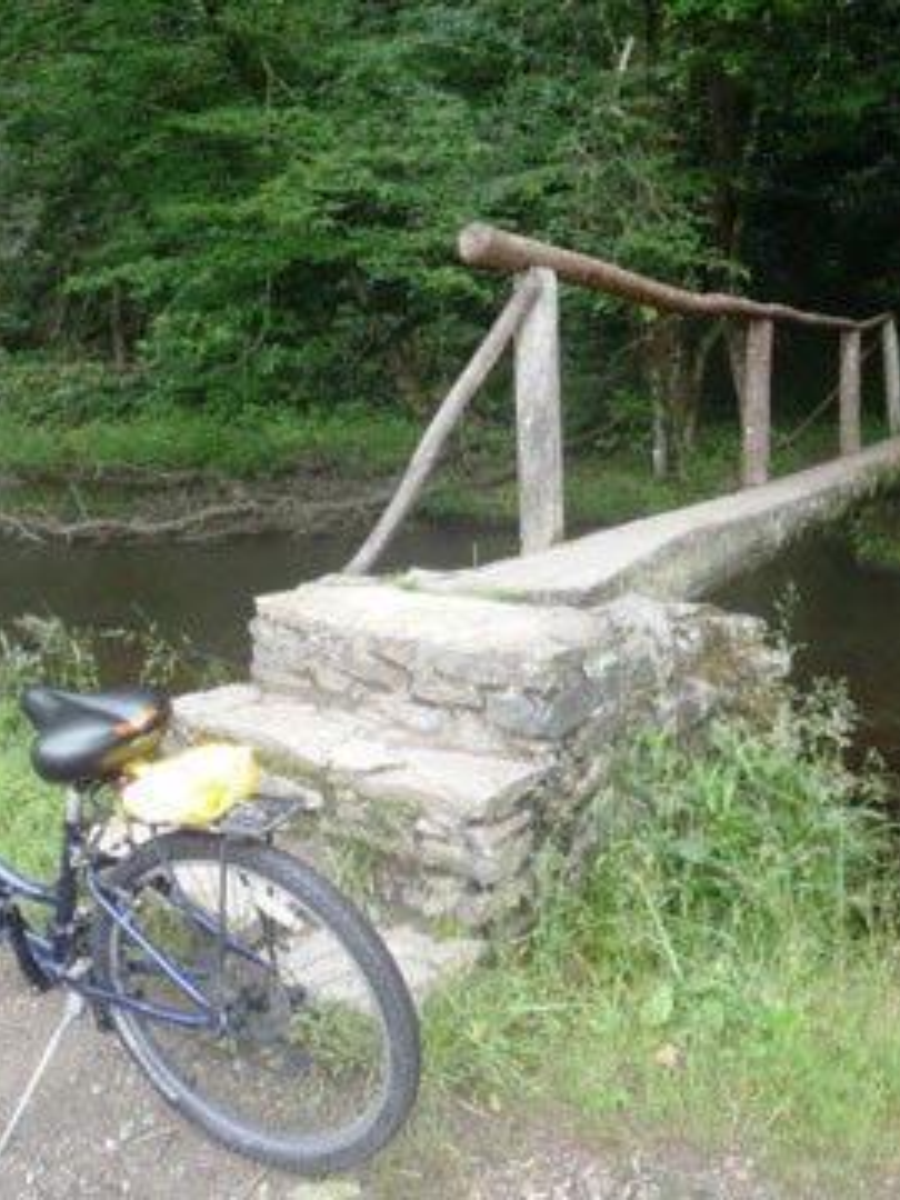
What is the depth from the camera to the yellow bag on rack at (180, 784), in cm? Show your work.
Opposite edges: (118, 814), (258, 765)
Physical size across the view: about 26.9 cm
Size in pixels = sqrt((258 - 118)^2 + (814 - 765)^2) = 148 px
Focal length: about 1260 px
Distance = focal length * physical size / size in pixels = 1260 * 26.9 / 148 = 229.0 cm
